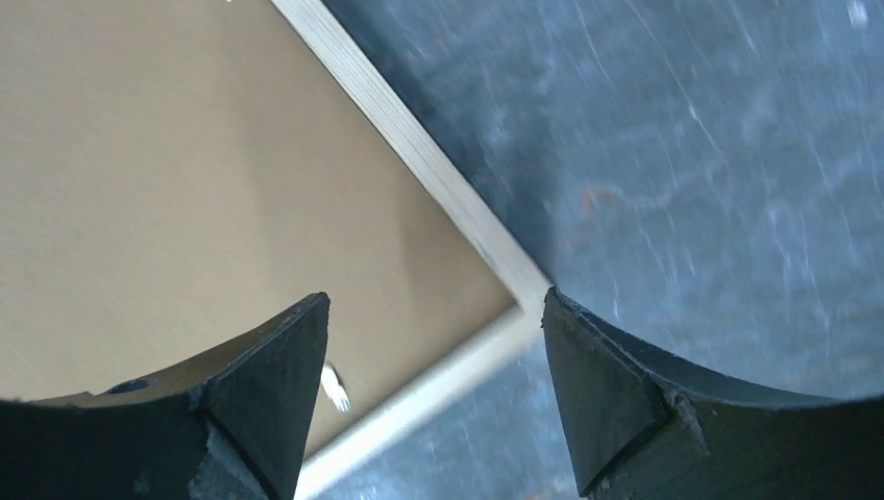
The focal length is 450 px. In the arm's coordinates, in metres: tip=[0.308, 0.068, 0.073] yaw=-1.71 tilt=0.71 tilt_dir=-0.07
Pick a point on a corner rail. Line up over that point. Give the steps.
Corner rail: at (416, 145)
Going straight down, the gripper lands at: (444, 262)
Offset right in the image ~ -0.012 m
Offset up in the image ~ 0.054 m
Image right, in the arm's axes = (cos(yaw), sin(yaw)) = (cos(-1.71), sin(-1.71)) = (-0.139, -0.990)
Image up, in the arm's axes = (-sin(yaw), cos(yaw)) = (0.990, -0.139)
Move = offset right * image right + offset up * image up = -0.012 * (-0.139, -0.990) + 0.054 * (0.990, -0.139) = (0.055, 0.004) m
New position = tip + move = (0.308, 0.068) + (0.055, 0.004) = (0.363, 0.072) m
Distance to move = sqrt(0.055**2 + 0.004**2) = 0.055 m
Already lined up (within 0.02 m)? 0.055 >= 0.02, so no
